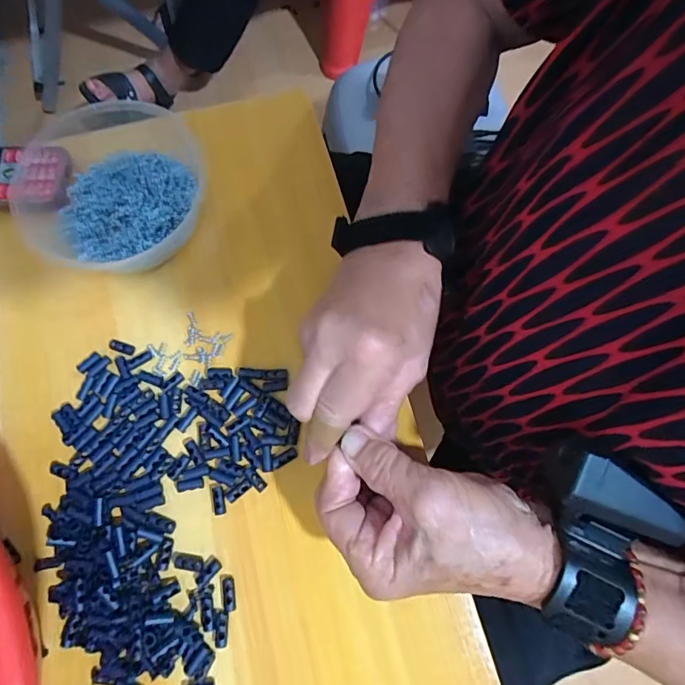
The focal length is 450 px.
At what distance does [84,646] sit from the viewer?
299 millimetres

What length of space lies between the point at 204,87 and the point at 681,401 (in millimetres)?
1110

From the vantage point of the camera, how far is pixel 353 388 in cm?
24.5

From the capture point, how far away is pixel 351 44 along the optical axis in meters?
0.974

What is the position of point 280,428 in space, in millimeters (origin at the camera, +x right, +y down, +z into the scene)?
(-47, 62, 338)

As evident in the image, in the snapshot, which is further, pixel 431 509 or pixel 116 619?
pixel 116 619

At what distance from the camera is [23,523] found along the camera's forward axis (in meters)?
0.315

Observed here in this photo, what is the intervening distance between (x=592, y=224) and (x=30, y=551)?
398mm

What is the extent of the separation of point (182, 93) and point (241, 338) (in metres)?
0.907

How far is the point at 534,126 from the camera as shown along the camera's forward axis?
11.18 inches

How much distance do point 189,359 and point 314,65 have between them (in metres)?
1.137

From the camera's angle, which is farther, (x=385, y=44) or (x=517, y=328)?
(x=385, y=44)

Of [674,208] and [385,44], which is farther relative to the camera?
[385,44]

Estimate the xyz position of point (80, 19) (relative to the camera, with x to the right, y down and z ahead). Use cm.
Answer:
(-62.9, -77.4, 98.6)

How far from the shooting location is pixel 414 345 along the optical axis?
260mm

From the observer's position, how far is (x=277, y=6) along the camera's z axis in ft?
3.423

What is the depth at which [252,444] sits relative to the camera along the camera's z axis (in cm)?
33.2

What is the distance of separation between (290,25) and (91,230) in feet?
3.351

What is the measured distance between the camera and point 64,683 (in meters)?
0.296

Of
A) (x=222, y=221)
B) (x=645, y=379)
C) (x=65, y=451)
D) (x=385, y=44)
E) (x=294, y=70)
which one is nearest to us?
(x=645, y=379)

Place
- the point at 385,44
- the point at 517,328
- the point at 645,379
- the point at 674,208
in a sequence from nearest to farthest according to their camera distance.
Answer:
the point at 674,208, the point at 645,379, the point at 517,328, the point at 385,44

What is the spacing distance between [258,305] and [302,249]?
0.064m

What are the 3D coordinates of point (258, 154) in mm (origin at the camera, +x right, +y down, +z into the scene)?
(-77, -171, 395)
